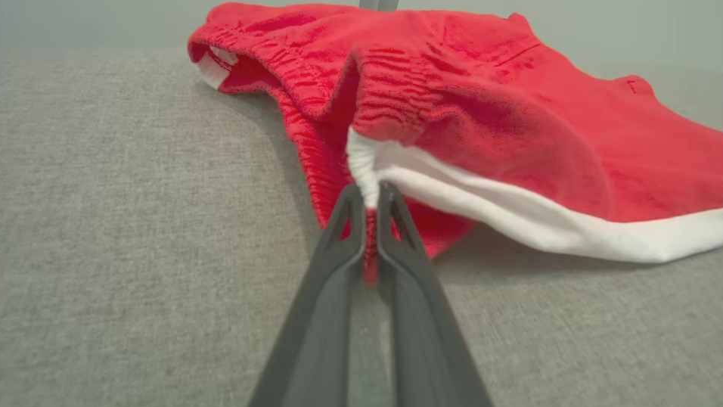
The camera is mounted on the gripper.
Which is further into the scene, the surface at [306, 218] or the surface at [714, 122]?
the surface at [714, 122]

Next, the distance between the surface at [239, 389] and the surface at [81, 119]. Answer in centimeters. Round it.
about 15 centimetres

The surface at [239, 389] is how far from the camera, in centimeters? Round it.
about 10 centimetres

